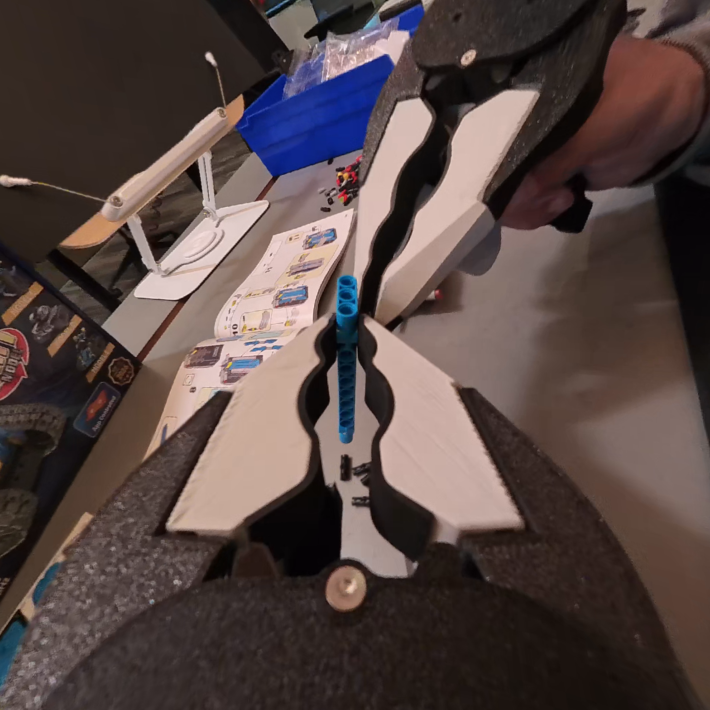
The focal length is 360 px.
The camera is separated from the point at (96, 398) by 36.9 centimetres.
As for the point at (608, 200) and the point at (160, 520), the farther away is the point at (608, 200).
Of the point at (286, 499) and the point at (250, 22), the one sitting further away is the point at (250, 22).
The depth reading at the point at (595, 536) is 6.3 centimetres.
